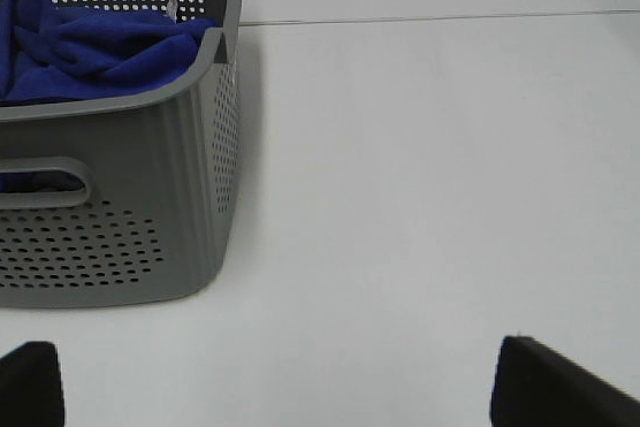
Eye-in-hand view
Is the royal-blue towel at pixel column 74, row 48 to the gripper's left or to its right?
left
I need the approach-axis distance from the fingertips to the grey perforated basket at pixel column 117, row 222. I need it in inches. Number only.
9.0
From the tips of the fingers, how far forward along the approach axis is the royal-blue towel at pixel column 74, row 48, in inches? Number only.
16.2
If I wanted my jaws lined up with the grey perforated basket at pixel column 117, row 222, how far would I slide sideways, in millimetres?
left 95
